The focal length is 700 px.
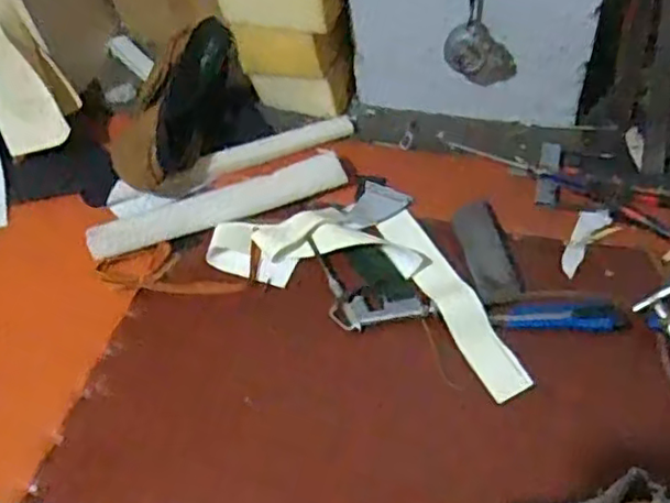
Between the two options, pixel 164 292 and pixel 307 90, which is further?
pixel 307 90

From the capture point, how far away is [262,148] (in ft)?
3.379

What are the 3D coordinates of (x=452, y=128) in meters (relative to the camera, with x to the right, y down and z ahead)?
(0.180, -0.185, 1.050)

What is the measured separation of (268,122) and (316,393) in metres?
0.459

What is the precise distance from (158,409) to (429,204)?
0.525m

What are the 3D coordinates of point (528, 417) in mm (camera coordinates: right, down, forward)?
(215, 184, 754)

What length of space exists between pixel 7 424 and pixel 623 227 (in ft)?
2.601

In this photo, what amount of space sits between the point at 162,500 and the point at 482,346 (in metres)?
0.387

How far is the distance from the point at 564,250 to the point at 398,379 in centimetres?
28.0

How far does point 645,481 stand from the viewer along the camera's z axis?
1.566 ft

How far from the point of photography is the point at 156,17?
115.8 cm

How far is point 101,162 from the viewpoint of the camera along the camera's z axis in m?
1.039

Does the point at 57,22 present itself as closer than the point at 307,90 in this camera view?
No

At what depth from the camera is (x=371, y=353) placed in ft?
2.652

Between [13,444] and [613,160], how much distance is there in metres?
0.863

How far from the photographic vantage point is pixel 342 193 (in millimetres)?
957

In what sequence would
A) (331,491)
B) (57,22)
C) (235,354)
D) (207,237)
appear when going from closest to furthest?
(331,491) → (235,354) → (207,237) → (57,22)

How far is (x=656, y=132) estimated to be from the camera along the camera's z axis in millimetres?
987

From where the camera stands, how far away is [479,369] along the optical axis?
2.563 ft

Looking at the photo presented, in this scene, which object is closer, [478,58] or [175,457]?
[175,457]

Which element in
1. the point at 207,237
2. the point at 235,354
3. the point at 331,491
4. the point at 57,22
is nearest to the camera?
the point at 331,491

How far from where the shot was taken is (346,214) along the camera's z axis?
36.62 inches

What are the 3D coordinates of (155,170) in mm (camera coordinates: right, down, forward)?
(-229, -104, 922)
